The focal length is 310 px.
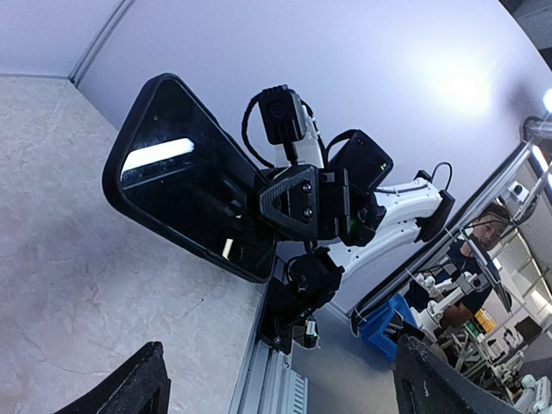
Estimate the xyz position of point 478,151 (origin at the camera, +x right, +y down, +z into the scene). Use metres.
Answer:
(0.504, -0.141, 0.641)

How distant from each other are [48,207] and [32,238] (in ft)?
0.218

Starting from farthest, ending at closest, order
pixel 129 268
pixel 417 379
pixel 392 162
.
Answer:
1. pixel 129 268
2. pixel 392 162
3. pixel 417 379

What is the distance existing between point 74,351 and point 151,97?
0.265 m

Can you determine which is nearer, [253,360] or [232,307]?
[253,360]

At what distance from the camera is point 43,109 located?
455 mm

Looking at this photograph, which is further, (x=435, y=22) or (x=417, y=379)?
(x=435, y=22)

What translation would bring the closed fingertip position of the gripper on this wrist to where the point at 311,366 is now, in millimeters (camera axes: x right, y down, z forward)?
(61, 236, 405)

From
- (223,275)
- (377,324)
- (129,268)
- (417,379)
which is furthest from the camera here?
(377,324)

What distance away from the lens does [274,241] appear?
234mm

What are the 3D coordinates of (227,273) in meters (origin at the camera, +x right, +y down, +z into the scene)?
(-0.092, 0.123, 0.551)

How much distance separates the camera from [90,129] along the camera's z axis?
0.548 metres

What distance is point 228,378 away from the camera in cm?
35.7

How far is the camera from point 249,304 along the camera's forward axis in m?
0.529

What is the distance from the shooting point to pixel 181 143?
0.140 meters

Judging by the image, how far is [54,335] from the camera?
0.744ft

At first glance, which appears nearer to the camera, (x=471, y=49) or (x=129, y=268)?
(x=129, y=268)

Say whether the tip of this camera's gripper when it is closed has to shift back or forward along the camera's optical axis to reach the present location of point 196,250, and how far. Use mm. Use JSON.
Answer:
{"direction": "forward", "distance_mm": 56}

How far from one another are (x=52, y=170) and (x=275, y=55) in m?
0.515

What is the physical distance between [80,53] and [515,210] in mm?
1211

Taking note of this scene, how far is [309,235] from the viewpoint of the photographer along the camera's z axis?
0.251 metres

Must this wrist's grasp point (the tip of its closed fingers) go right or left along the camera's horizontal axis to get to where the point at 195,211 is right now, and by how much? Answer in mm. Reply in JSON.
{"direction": "left", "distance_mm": 42}

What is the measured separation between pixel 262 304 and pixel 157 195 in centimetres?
47.4

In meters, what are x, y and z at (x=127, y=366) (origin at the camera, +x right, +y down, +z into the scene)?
(-0.043, 0.046, 0.072)

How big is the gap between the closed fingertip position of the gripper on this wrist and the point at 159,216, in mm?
77

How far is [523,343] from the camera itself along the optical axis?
7.402ft

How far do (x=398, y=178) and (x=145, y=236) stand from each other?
56.0cm
